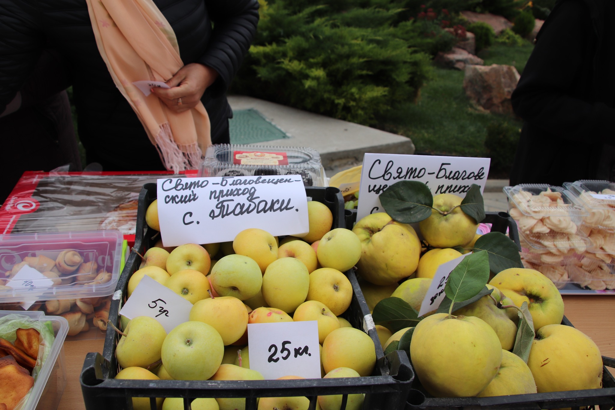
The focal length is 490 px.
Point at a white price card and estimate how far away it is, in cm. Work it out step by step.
Location: (230, 207)
Endpoints: (159, 212), (306, 202)
Size in the image = √((306 - 159)² + (212 - 202)²) = 147 px
Real size ≈ 20.6 cm
Distance = focal length · real size / size in the image = 490 · 20.6 / 147 = 68.7 cm
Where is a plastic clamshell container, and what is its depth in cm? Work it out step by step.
Location: (264, 162)
Endpoints: (205, 159), (322, 166)
Size in the image = √((322 - 205)² + (166 - 159)²) = 117 px
Real size ≈ 21.2 cm
Distance = focal length · real size / size in the image = 490 · 21.2 / 117 = 88.8 cm
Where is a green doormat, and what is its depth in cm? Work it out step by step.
Location: (252, 128)
Endpoints: (228, 123), (288, 136)
Size in the image = √((288 - 228)² + (136 - 123)²) = 61 px
Real size ≈ 29.5 cm
Distance = focal length · real size / size in the image = 490 · 29.5 / 61 = 237.0 cm
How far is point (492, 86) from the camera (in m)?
3.326
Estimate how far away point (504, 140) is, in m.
2.506
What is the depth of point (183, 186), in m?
0.685
